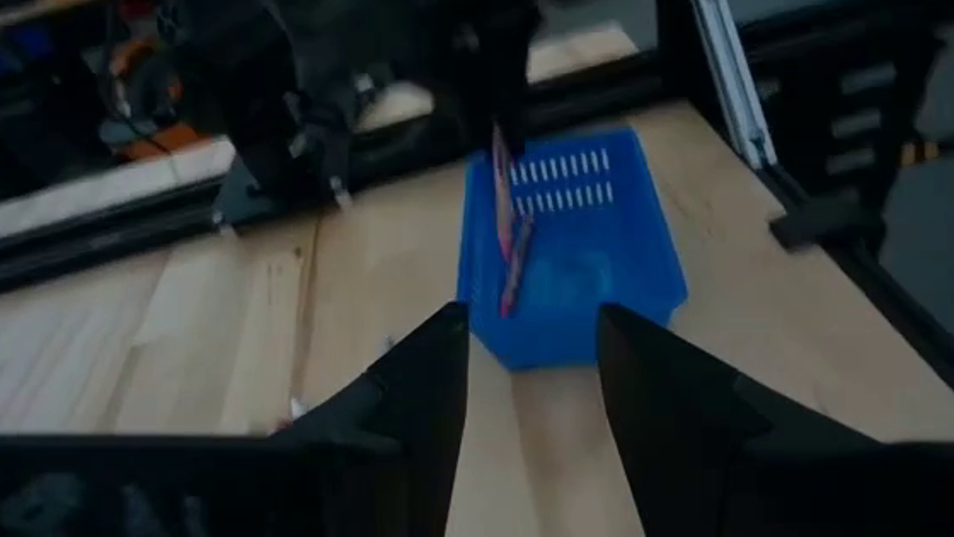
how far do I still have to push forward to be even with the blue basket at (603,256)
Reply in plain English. The approach depth from the fingertips to the blue basket at (603,256) is about 23.9 cm.
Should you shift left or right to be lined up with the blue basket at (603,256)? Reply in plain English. For alignment with the blue basket at (603,256), the direction of travel is right.
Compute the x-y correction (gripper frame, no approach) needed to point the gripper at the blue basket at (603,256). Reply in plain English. To center the blue basket at (603,256) on the tool axis, the gripper moves 6.5 cm right and 8.1 cm down.
